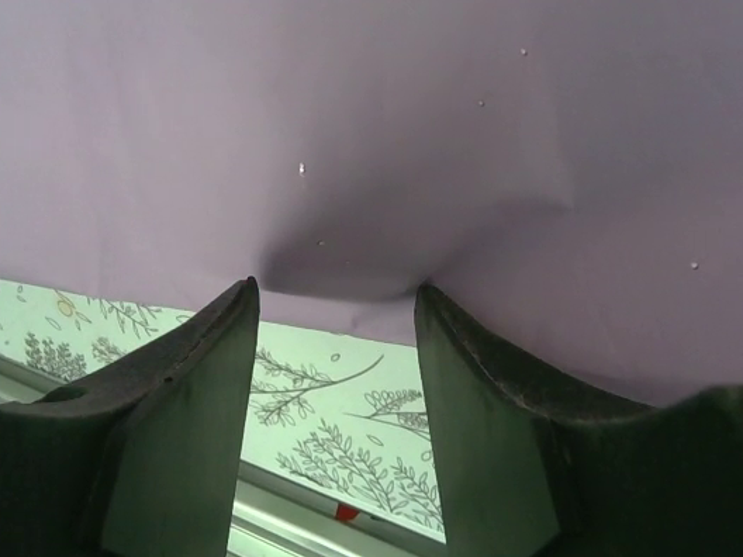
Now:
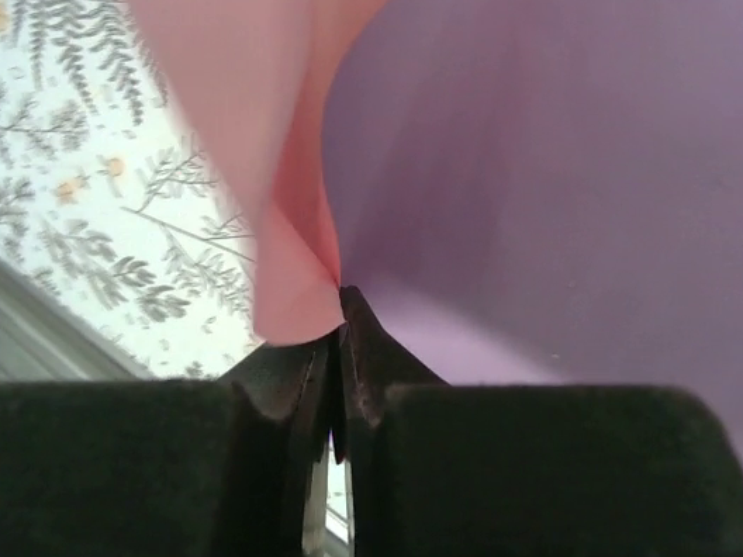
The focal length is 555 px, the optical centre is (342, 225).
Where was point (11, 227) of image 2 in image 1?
out of view
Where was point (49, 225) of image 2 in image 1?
out of view
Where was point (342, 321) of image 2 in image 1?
on the gripper
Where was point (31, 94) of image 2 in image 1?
out of view
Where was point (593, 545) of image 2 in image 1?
on the gripper
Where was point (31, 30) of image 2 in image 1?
out of view
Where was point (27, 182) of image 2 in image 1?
out of view
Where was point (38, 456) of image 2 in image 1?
on the gripper
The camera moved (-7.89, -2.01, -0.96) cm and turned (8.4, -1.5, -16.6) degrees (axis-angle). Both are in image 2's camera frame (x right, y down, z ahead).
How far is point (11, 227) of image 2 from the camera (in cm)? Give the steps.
Same point in image 1: out of view, so can't triangulate
Estimated depth: about 30.6 cm
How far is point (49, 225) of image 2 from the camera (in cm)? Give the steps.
Same point in image 1: out of view, so can't triangulate
Estimated depth: about 28.7 cm
